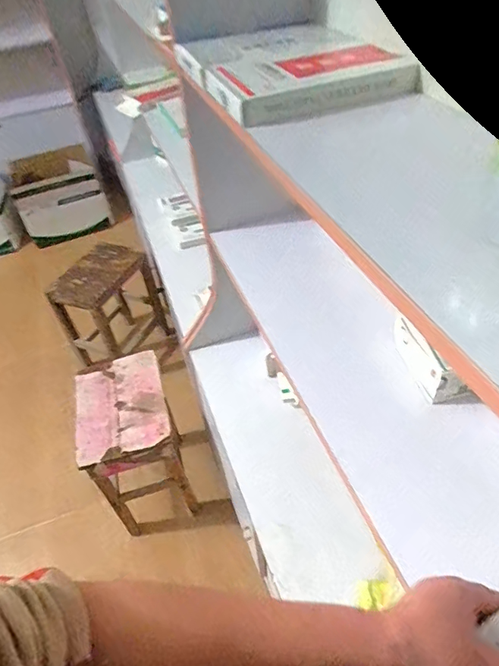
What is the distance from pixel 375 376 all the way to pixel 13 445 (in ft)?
5.130

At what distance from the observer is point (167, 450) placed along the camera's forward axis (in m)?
1.159

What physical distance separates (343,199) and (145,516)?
1080mm

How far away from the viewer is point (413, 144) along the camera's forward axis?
561 millimetres

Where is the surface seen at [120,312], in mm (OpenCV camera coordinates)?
(-508, -79, 1795)

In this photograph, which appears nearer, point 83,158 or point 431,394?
point 431,394

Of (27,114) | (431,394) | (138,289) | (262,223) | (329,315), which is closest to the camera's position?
(431,394)

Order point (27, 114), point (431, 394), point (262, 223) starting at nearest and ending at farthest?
1. point (431, 394)
2. point (262, 223)
3. point (27, 114)

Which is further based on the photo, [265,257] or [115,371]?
[115,371]

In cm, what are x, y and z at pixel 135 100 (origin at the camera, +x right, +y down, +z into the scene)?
(-33.0, -67.2, 131.3)

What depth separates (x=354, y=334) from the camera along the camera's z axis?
1004 millimetres

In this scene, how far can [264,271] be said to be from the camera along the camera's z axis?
0.978 meters

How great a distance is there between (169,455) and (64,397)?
91.4 centimetres

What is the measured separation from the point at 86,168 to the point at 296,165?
187.2 centimetres

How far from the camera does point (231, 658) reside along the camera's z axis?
29.4 cm

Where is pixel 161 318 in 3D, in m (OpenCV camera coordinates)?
(-0.351, -0.059, 1.819)

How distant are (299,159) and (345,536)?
0.594 m

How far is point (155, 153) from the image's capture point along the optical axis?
5.095 feet

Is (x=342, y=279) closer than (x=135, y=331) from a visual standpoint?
Yes

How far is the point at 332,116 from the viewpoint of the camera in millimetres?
518

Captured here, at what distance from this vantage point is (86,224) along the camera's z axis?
241.5 centimetres

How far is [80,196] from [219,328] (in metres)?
1.550

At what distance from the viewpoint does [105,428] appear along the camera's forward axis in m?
1.165
